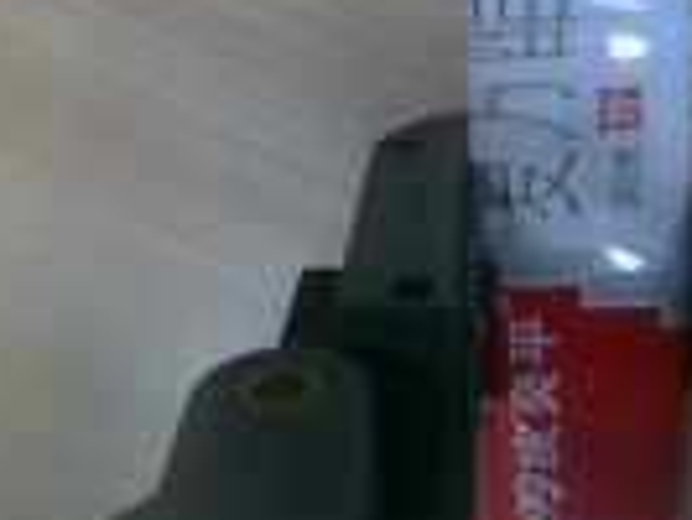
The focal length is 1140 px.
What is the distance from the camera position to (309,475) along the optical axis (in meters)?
0.07

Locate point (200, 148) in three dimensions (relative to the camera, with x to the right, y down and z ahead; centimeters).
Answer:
(-1.5, -1.2, 12.3)

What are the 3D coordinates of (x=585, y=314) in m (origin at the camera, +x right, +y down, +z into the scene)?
(0.020, 0.004, 0.092)

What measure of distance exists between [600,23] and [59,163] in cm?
6.7

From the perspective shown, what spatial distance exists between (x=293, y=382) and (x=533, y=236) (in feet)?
0.09

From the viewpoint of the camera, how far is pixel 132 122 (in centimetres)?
12.4

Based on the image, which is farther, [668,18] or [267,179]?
[267,179]

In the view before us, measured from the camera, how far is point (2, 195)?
131 millimetres

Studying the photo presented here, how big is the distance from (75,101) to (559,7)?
6.1 centimetres

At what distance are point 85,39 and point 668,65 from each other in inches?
2.56

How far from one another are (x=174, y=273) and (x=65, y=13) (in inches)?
1.20

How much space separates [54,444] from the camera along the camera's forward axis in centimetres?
14.1

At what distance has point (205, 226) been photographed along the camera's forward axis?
12.6cm

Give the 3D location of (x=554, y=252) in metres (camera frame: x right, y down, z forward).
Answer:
(0.017, -0.001, 0.091)

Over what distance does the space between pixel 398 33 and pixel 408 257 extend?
40mm

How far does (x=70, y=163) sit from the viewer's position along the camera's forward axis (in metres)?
0.13

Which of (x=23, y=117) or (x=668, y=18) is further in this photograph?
(x=23, y=117)

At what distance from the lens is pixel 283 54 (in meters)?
0.12

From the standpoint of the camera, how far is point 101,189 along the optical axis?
12.8cm

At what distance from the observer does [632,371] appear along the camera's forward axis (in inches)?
3.69

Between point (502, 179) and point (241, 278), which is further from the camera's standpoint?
point (241, 278)
